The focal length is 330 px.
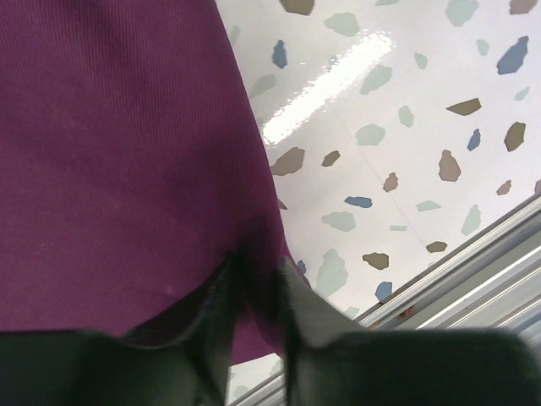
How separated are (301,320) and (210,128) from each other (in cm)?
9.2

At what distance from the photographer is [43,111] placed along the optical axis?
129 mm

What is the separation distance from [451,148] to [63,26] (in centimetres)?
18.6

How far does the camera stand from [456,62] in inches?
6.22

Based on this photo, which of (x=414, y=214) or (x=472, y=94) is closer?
(x=472, y=94)

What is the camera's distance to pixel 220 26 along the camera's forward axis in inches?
5.20

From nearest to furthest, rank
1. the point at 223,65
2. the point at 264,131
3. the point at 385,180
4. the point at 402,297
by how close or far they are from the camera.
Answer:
the point at 223,65 < the point at 264,131 < the point at 385,180 < the point at 402,297

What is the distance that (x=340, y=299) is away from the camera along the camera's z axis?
210mm

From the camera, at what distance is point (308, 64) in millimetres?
148

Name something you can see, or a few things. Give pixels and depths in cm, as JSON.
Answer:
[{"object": "cloth", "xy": [118, 152], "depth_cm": 14.1}, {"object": "rail", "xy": [473, 279], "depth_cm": 22.4}]

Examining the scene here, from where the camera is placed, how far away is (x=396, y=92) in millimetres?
160

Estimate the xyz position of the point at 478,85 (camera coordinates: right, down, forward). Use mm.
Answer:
(102, -61, 165)

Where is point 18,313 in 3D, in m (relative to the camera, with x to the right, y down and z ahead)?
(-0.131, 0.055, 0.166)

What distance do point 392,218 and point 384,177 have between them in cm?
2.7

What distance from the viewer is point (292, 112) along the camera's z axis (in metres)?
0.16

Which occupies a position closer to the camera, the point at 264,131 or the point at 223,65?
the point at 223,65

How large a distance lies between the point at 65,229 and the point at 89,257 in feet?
0.06

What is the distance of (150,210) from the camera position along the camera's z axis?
15.3cm
